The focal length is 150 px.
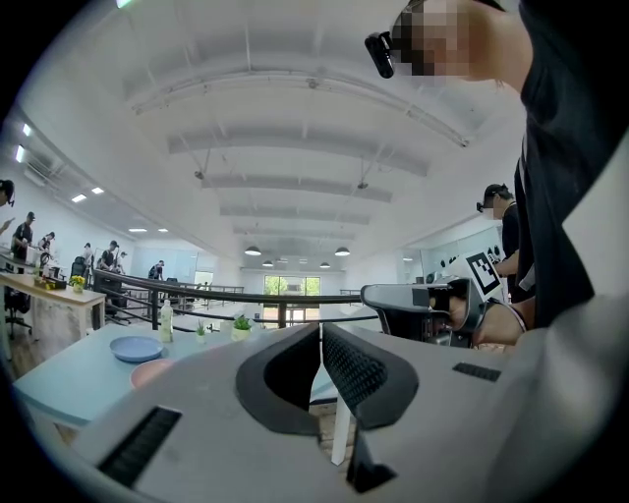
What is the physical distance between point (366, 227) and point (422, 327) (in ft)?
19.654

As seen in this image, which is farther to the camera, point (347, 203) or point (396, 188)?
point (347, 203)

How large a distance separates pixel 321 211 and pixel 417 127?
3650 millimetres

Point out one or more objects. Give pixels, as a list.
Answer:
- blue plate (135,349)
- pink plate (151,371)

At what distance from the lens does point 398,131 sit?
205.0 cm

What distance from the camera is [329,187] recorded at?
388.7cm

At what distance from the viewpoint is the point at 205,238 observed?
4.036m

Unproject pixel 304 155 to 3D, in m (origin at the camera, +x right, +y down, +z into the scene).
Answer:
(-0.273, -2.057, 2.867)

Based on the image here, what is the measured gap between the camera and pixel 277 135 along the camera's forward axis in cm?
225.2

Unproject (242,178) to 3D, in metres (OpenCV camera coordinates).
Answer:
(-1.962, -1.926, 3.447)

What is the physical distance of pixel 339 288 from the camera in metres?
6.945

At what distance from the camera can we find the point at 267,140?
7.396 ft

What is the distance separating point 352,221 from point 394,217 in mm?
1504

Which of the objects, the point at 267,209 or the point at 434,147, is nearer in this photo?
the point at 434,147

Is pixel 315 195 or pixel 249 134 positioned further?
pixel 315 195

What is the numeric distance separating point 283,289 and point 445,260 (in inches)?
256.41

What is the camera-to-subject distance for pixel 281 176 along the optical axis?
11.495ft

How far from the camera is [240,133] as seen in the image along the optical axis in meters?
2.083
